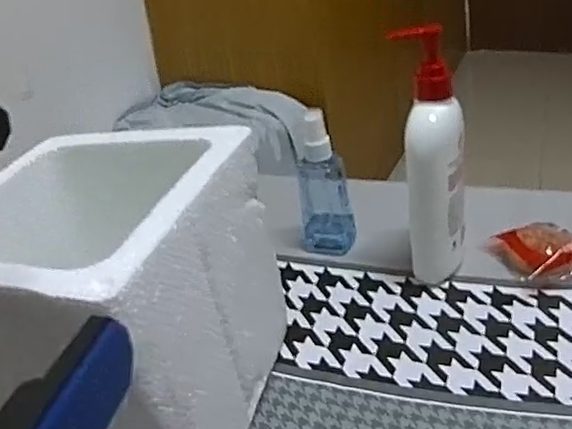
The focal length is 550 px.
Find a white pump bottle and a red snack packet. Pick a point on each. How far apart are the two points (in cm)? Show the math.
White pump bottle: at (435, 171), depth: about 39.4 cm
Red snack packet: at (541, 249), depth: about 42.4 cm
Difference in the image plane: about 11.2 cm
Depth difference = 42.4 - 39.4 = 3.0 cm
Total distance = sqrt(difference in the image plane^2 + depth difference^2) = sqrt(11.2^2 + 3.0^2) = 11.6 cm
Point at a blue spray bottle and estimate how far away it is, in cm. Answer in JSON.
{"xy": [325, 196], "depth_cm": 47.4}
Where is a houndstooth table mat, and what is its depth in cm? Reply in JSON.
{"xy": [537, 344], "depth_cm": 36.0}
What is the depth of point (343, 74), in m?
1.73
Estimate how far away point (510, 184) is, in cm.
210.8
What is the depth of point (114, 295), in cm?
19.2
